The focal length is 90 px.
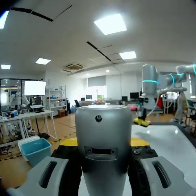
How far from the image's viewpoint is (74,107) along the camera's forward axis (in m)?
5.366

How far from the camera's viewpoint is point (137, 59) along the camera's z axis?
10.831ft

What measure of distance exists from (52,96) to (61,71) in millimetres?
1609

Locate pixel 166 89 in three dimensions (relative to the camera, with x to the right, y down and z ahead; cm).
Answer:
(124.2, -17.6, 121.7)

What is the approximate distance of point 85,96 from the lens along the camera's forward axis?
6.131 m

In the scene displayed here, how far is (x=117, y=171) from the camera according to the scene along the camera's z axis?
2.31 inches

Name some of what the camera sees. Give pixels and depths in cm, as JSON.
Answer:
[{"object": "probe", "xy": [103, 143], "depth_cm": 6.2}]

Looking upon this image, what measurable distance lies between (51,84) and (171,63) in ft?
20.986

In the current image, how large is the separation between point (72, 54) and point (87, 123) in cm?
338.0

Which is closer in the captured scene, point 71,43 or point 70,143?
point 70,143

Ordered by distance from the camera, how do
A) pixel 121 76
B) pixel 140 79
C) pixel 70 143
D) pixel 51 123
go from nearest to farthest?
pixel 70 143 < pixel 51 123 < pixel 140 79 < pixel 121 76

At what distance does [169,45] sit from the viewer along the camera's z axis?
5.366 feet

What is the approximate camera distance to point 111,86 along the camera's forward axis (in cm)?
510.6

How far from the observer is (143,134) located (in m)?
0.499

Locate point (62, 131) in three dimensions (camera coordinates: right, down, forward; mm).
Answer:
(-1127, 1024, 2378)

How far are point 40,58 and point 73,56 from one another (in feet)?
4.474
